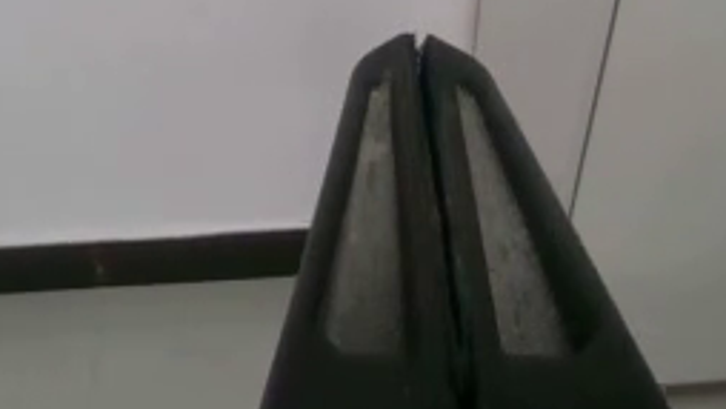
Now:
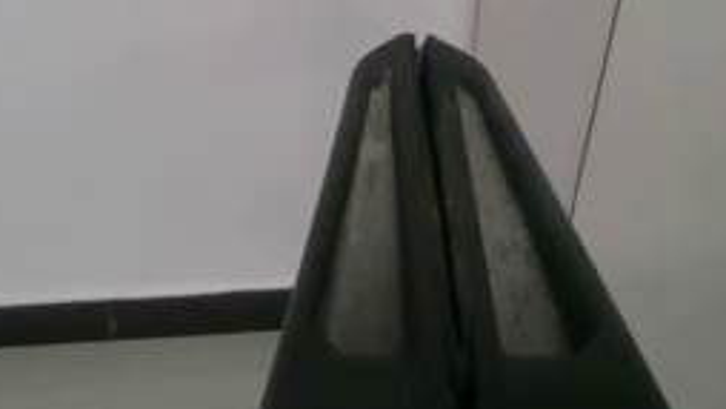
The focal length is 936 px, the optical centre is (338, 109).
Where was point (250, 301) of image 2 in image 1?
[252, 244]
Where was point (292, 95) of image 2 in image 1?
[290, 11]
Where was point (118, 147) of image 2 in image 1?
[103, 69]
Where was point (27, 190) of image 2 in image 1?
[6, 117]
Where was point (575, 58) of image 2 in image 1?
out of view
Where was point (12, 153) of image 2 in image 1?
out of view
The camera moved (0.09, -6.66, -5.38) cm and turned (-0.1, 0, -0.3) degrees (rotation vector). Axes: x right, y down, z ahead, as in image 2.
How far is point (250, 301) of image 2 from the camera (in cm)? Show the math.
In image 1: (252, 244)
Lens distortion: small
Without the rotation = (252, 244) rotated by (0.1, 0, 0.3) degrees = (251, 242)
Shift in y = 242 - 301 = -59 px
Pixels from centre = 242 - 109 = 133 px
Depth = (focal length * move down - pixels from centre * move ahead) / shift = (936 * (-6.66) - 133 * (-5.38)) / (-59) = (-6233.76 - (-715.54)) / (-59) = -5518.22 / (-59) = 93.5 cm
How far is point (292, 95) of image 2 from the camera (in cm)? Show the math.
In image 1: (290, 11)
Lens distortion: small
Without the rotation = (290, 11) rotated by (0.1, 0, 0.3) degrees = (291, 9)
Shift in y = 9 - 95 = -86 px
Pixels from centre = 9 - 109 = -100 px
Depth = (focal length * move down - pixels from centre * move ahead) / shift = (936 * (-6.66) - (-100) * (-5.38)) / (-86) = (-6233.76 - 538) / (-86) = -6771.76 / (-86) = 78.7 cm
